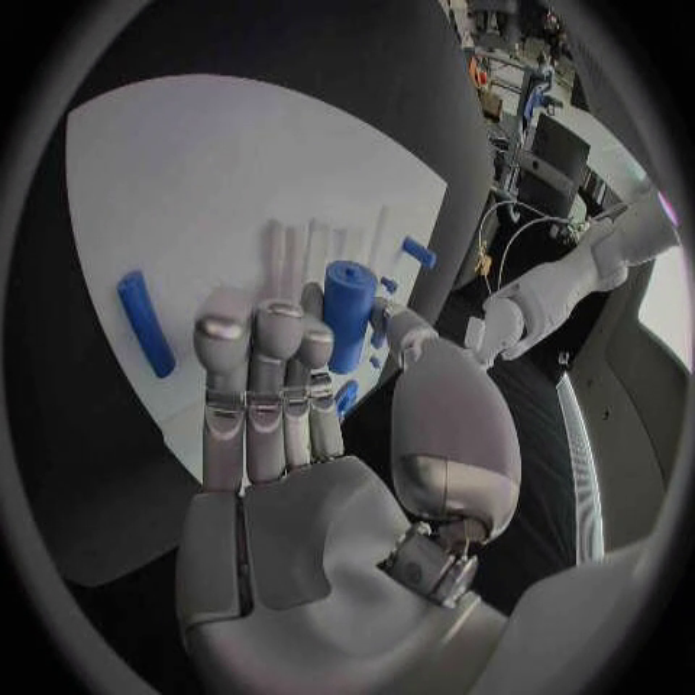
What is the depth value of the spot at pixel (186,212)? ~0.071 m
Estimate the distance from the camera to the spot at pixel (327,220). ~0.140 m
Determine the distance from the spot at pixel (406,173) to the spot at pixel (327,220). ~0.107 m
How far from the camera would you say the spot at pixel (177,380) is? ~0.110 m
Depth reading at the spot at pixel (406,173)? ~0.167 m
Guess how far the spot at pixel (340,243) is from the lens. ~0.162 m
Check whether the distance from the camera to the spot at pixel (313,194) exceeds 0.056 m. yes
